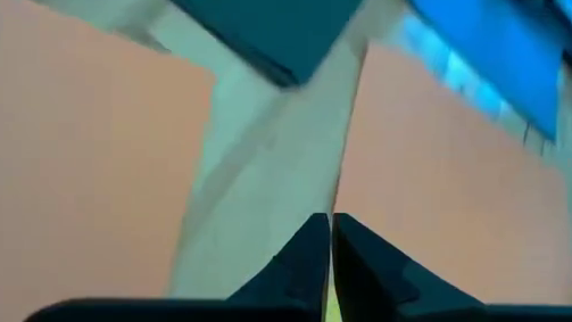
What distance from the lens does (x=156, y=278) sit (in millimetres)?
207

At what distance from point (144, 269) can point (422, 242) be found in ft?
0.72

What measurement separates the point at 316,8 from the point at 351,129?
13.0cm

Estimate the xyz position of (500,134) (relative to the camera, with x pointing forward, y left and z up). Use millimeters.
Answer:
(435, -260, 32)

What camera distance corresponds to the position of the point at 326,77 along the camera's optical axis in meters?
0.33

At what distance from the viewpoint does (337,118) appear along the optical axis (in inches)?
12.51

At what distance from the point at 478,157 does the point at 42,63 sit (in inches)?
15.64

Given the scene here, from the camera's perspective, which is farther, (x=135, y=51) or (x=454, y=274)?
(x=454, y=274)

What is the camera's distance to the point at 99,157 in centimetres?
21.7

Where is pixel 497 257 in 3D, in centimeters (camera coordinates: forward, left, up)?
(34.5, -20.5, -9.3)

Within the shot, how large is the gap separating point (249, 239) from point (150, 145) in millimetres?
87

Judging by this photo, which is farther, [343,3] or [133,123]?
[343,3]

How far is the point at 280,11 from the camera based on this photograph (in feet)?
1.09

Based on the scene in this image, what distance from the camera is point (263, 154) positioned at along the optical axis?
0.884ft

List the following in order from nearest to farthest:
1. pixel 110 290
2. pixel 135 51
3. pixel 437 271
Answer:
pixel 110 290 < pixel 135 51 < pixel 437 271

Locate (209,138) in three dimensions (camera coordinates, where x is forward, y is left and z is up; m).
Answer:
(0.255, 0.052, 0.016)

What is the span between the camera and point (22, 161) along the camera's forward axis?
198mm

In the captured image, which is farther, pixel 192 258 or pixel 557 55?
pixel 557 55

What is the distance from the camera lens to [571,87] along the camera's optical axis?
0.60 metres

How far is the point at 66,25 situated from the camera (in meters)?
0.24

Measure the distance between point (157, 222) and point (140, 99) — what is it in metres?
0.08

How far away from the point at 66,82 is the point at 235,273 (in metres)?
0.15

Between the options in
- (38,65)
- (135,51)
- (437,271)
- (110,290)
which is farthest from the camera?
(437,271)
